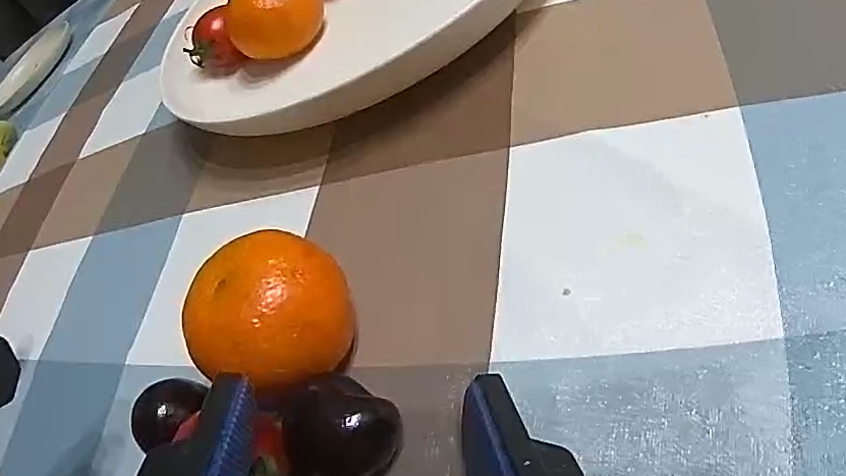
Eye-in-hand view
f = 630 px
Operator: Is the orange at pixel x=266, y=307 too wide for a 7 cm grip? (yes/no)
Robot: No
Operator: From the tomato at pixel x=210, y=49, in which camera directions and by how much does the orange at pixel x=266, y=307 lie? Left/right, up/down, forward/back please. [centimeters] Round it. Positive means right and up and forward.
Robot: (5, -10, -13)
